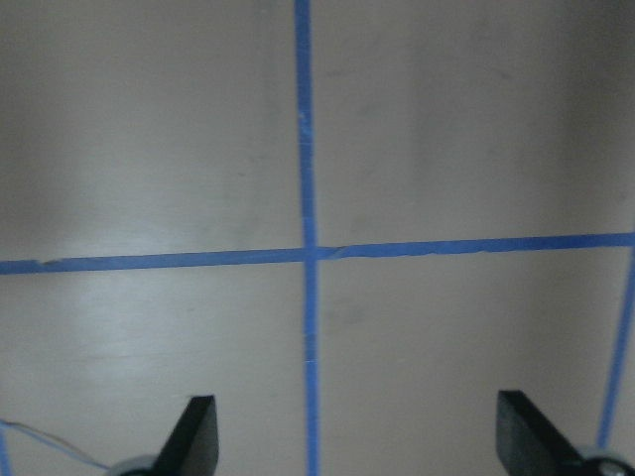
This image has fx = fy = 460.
(1) Relative to where the hand is now, is the blue tape at (620, 349) left or right?
Solution: Easy: right.
(2) Along the approach axis, how far is the blue tape at (620, 349) ahead of the jaws?
Solution: About 19.7 cm, forward only.
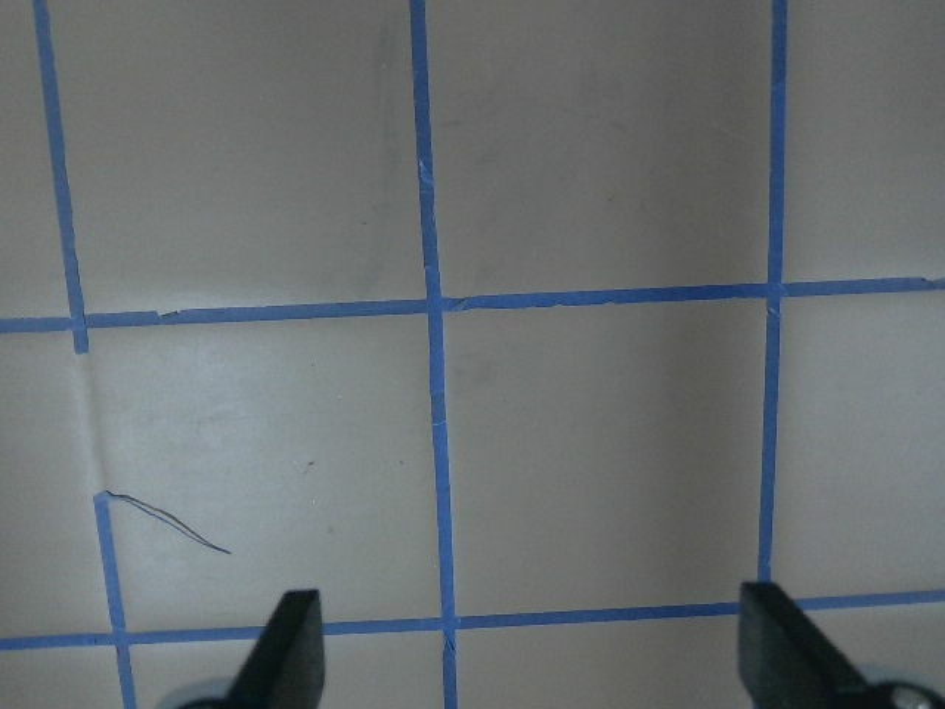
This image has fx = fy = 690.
(3) Relative to where the hand is now, is the blue tape at (77, 321) left or right?
Solution: Easy: left.
(4) Along the approach axis, how far is the blue tape at (77, 321) ahead of the jaws?
Solution: About 31.6 cm, forward only.
